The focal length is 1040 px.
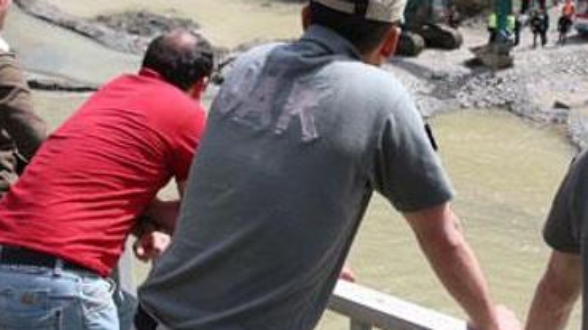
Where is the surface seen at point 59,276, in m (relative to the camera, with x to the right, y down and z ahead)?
(-0.57, 0.27, 2.56)

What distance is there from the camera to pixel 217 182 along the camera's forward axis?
211cm

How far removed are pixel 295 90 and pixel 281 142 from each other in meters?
0.11

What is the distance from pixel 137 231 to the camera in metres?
2.85

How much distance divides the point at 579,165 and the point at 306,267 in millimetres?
564

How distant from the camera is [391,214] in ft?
52.6

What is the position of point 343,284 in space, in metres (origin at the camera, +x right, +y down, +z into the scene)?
(0.12, 0.29, 2.55)

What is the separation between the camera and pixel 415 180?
2.05 meters

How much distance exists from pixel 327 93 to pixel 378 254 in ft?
40.2

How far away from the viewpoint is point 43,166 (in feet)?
8.61

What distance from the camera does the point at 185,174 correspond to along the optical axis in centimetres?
268

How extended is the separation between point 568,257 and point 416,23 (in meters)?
27.5

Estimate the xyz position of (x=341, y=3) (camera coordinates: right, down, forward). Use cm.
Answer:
(10, -33, 213)

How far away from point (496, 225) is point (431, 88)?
30.1ft

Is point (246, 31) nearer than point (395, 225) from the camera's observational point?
No

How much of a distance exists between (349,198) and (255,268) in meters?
0.23

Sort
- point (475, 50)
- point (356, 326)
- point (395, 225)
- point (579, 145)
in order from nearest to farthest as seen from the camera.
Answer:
point (356, 326), point (395, 225), point (579, 145), point (475, 50)

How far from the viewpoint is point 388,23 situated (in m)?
2.16

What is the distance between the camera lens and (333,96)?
2.04 m

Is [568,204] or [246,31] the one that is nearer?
[568,204]

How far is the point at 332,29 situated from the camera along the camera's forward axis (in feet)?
7.07

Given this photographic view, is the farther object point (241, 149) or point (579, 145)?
point (579, 145)

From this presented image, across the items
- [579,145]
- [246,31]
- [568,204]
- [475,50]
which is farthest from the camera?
[246,31]
